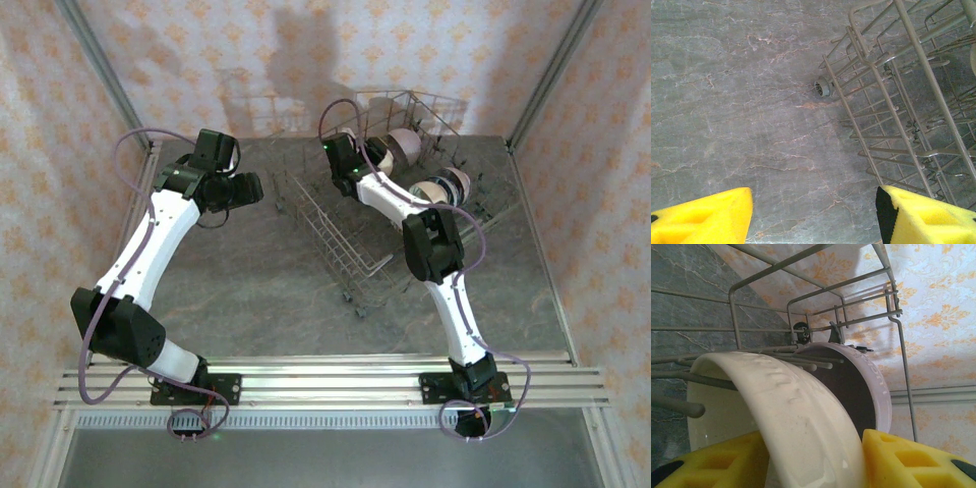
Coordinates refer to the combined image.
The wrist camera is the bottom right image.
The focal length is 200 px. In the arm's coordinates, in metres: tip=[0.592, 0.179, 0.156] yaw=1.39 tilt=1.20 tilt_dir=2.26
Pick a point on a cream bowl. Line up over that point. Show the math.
Cream bowl: pixel (803, 412)
Spot straight below the gripper: (721, 437)
Gap right in the picture: about -0.037 m, after correcting for the viewing angle (in raw pixels, the point is right of the landing spot)
Gap up in the picture: about 0.008 m
Picture right, in the arm's axes = (cos(yaw), sin(yaw)) = (cos(1.39), sin(1.39)) = (0.180, 0.984)
Picture up, in the arm's axes = (-sin(yaw), cos(yaw)) = (-0.984, 0.180)
Move = gap right * picture right + gap up * picture up = -0.037 * (0.180, 0.984) + 0.008 * (-0.984, 0.180) = (-0.015, -0.035) m
New position = tip + move = (0.592, 0.179) + (-0.015, -0.035) = (0.577, 0.144) m
Length of the move = sqrt((-0.015)^2 + (-0.035)^2) = 0.038 m
Lined up to begin with (within 0.02 m)? 0.038 >= 0.02, so no
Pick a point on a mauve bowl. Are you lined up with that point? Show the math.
Mauve bowl: pixel (877, 391)
Spot straight below the gripper: (721, 437)
Gap right in the picture: about 0.053 m
Gap up in the picture: about 0.030 m
Picture right, in the arm's axes = (cos(yaw), sin(yaw)) = (cos(1.39), sin(1.39)) = (0.180, 0.984)
Picture up, in the arm's axes = (-sin(yaw), cos(yaw)) = (-0.984, 0.180)
Move = gap right * picture right + gap up * picture up = 0.053 * (0.180, 0.984) + 0.030 * (-0.984, 0.180) = (-0.020, 0.058) m
New position = tip + move = (0.592, 0.179) + (-0.020, 0.058) = (0.572, 0.237) m
Length of the move = sqrt((-0.020)^2 + 0.058^2) = 0.061 m
Lined up (within 0.02 m)? 0.061 >= 0.02, so no
